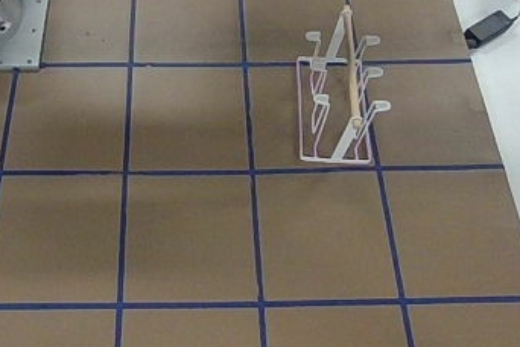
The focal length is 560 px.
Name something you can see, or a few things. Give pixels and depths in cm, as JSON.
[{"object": "white wire cup rack", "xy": [335, 113], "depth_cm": 111.7}, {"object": "black power adapter", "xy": [488, 28], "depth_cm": 128.8}]
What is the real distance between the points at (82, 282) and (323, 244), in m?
0.424
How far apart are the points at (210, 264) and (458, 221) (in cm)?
45.3
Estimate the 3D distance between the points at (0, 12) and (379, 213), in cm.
84.1
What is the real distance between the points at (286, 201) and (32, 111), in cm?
52.7
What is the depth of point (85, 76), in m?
1.165
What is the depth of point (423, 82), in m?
1.150
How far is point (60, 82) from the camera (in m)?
1.160
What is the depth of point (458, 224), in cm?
100.6
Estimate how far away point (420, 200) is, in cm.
102.9
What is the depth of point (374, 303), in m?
0.941
